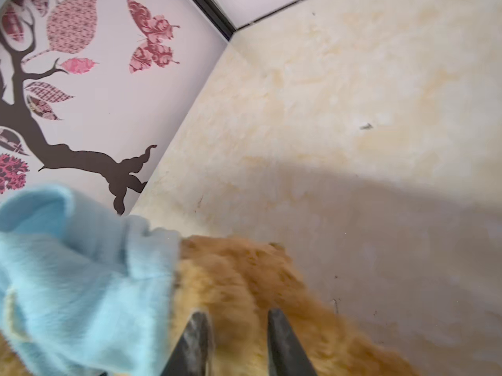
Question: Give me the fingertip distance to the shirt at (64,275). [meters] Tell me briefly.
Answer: Close to 0.080 m.

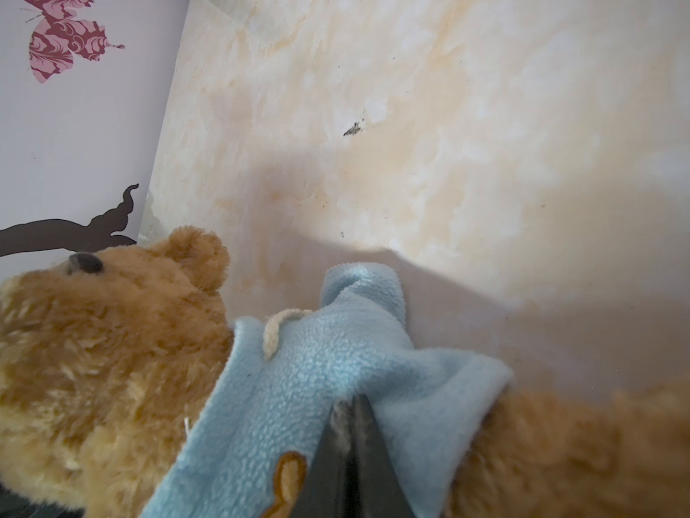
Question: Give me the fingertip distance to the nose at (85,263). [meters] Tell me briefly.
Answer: Close to 0.110 m.

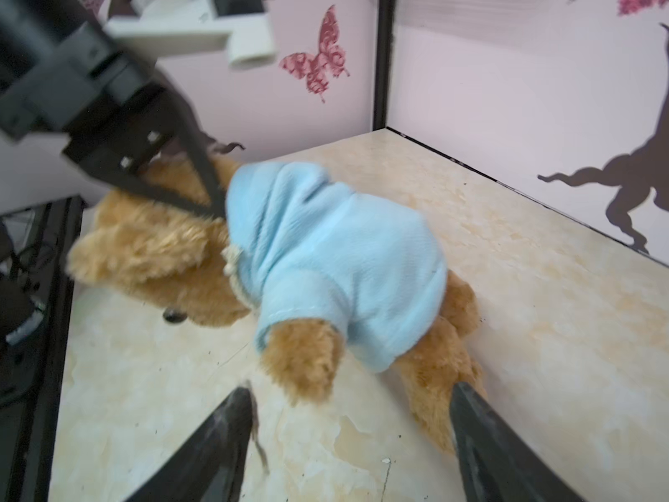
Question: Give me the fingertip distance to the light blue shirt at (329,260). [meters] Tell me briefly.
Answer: Close to 0.082 m.

